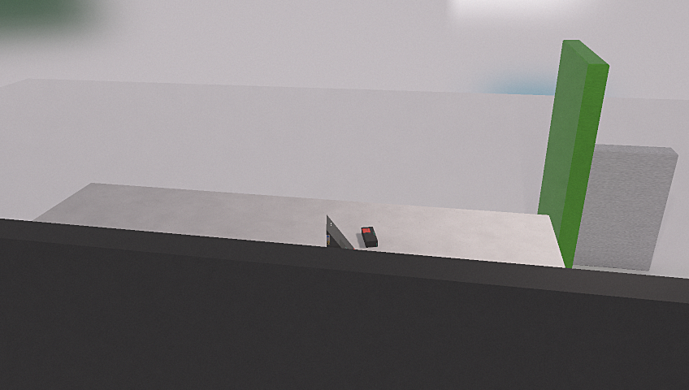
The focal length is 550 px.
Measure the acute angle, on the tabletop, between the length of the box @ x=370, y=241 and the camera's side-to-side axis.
83°.
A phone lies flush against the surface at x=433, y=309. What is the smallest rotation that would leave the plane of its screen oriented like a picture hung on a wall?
0°.
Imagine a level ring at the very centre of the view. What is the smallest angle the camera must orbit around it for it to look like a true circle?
65°.
